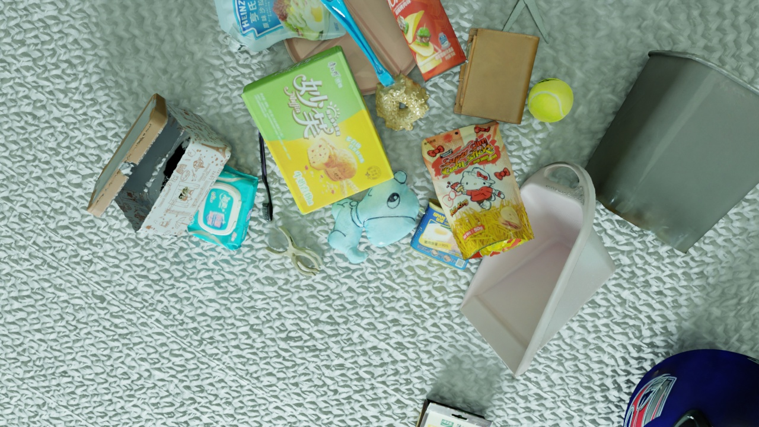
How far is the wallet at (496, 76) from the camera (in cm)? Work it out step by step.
Edges: (504, 31), (487, 118)
Real size parallel to the image plane ~ 13.5 cm
Size in the image = sqrt((504 - 487)**2 + (118 - 31)**2) = 89 px
Focal length ~ 540 px
Distance from the camera = focal length * real size / size in the image = 540 * 13.5 / 89 = 81.9 cm
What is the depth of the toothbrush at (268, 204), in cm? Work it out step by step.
Edges: (262, 136), (266, 221)
Real size parallel to the image plane ~ 13.9 cm
Size in the image = sqrt((266 - 262)**2 + (221 - 136)**2) = 85 px
Distance from the camera = focal length * real size / size in the image = 540 * 13.9 / 85 = 88.3 cm
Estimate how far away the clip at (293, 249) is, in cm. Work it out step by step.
Edges: (268, 246), (310, 275)
Real size parallel to the image plane ~ 8.6 cm
Size in the image = sqrt((310 - 268)**2 + (275 - 246)**2) = 51 px
Distance from the camera = focal length * real size / size in the image = 540 * 8.6 / 51 = 91.1 cm
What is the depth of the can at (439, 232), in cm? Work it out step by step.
Edges: (412, 237), (468, 262)
Real size parallel to the image plane ~ 9.9 cm
Size in the image = sqrt((468 - 412)**2 + (262 - 237)**2) = 61 px
Distance from the camera = focal length * real size / size in the image = 540 * 9.9 / 61 = 87.6 cm
